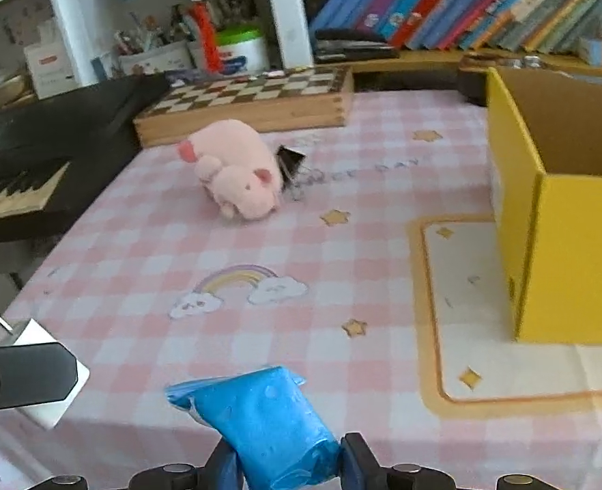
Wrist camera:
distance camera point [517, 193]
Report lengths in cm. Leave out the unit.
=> 29.5
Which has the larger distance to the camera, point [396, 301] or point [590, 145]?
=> point [590, 145]
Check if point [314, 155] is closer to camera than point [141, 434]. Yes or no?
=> no
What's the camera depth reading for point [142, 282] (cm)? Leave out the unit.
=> 41.1
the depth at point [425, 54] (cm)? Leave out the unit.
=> 75.3
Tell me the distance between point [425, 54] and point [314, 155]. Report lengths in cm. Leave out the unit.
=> 33.1
